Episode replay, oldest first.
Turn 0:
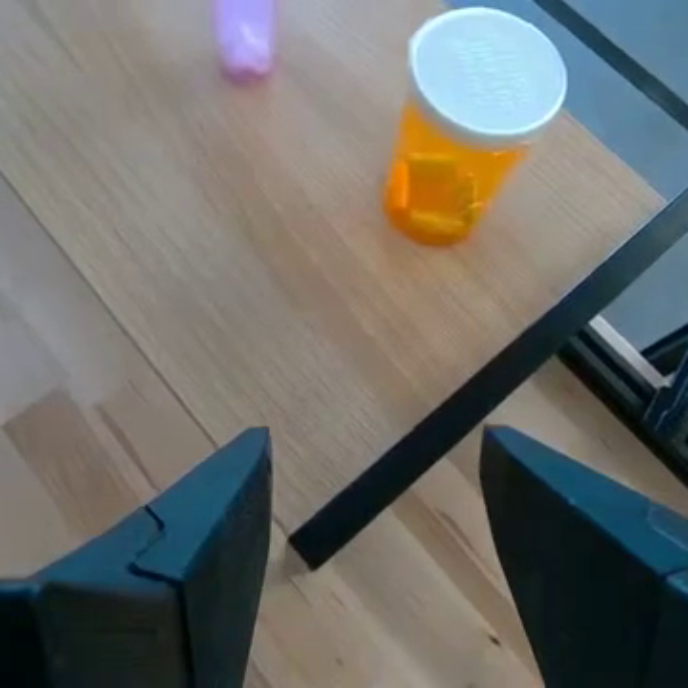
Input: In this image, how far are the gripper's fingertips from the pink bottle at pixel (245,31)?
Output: 0.180 metres
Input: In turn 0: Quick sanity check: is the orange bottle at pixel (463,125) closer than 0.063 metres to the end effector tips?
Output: no
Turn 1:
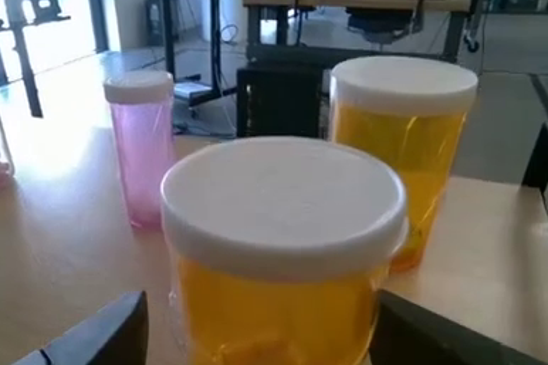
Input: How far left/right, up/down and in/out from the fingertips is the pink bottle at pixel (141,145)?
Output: 0.041 metres to the left, then 0.024 metres up, then 0.082 metres forward
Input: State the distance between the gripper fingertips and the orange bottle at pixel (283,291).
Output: 0.034 metres
